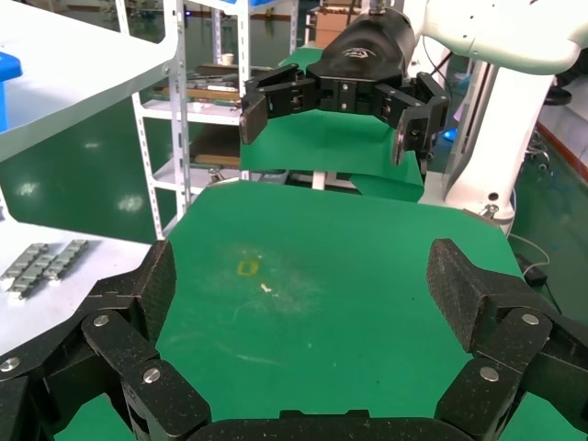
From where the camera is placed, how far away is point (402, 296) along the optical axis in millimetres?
616

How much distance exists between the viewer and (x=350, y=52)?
0.334m

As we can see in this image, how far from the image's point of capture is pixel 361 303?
0.594 meters

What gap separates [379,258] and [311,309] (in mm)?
180

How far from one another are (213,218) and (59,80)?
0.354m

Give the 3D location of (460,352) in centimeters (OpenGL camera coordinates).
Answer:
(21.8, -17.4, -53.4)

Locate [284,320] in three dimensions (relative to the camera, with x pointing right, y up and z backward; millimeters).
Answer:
(-14, -138, -551)

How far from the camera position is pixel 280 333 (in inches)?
20.90

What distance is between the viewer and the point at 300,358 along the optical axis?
1.633ft

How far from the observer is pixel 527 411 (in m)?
0.465

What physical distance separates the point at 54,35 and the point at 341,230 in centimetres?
56.1

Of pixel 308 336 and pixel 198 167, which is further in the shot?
pixel 198 167

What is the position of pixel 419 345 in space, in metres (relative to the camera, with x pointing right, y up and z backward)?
(0.165, -0.166, -0.534)

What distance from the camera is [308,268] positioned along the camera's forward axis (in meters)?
0.652

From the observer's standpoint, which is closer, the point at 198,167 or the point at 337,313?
the point at 337,313

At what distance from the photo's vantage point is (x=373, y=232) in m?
0.759

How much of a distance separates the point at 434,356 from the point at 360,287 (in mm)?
148

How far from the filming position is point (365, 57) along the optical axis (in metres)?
0.330

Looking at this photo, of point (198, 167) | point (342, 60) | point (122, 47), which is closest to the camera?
point (342, 60)

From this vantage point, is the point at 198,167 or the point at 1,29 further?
the point at 198,167

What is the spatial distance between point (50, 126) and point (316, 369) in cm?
40.0

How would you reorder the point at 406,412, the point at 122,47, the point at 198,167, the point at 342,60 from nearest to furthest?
the point at 342,60 < the point at 406,412 < the point at 122,47 < the point at 198,167

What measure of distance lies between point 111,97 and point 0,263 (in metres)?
0.535
